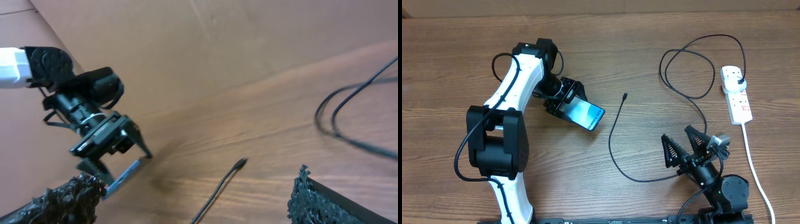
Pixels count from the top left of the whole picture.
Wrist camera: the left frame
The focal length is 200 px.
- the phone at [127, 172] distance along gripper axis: 6 inches
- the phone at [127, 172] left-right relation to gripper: Left
